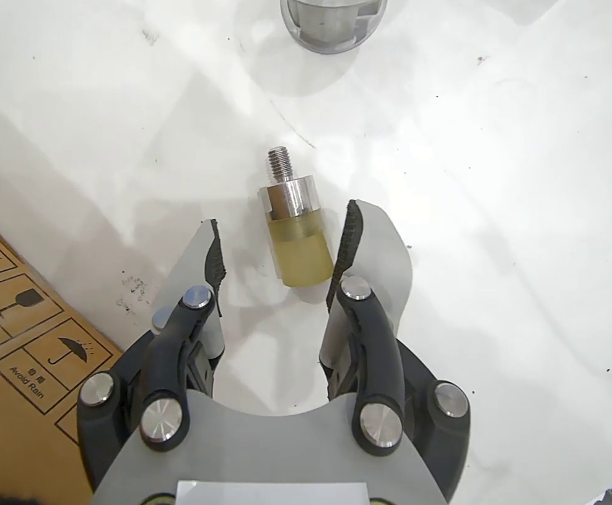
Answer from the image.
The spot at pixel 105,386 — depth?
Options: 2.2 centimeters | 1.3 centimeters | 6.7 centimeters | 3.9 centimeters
6.7 centimeters
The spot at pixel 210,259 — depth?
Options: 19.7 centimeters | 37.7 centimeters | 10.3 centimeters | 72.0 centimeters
10.3 centimeters
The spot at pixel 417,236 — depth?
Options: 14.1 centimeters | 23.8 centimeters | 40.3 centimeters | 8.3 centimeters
14.1 centimeters
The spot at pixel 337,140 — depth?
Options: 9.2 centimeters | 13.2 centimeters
13.2 centimeters
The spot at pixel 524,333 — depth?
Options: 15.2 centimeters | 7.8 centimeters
15.2 centimeters
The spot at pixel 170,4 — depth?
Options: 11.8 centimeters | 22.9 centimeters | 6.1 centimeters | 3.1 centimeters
11.8 centimeters
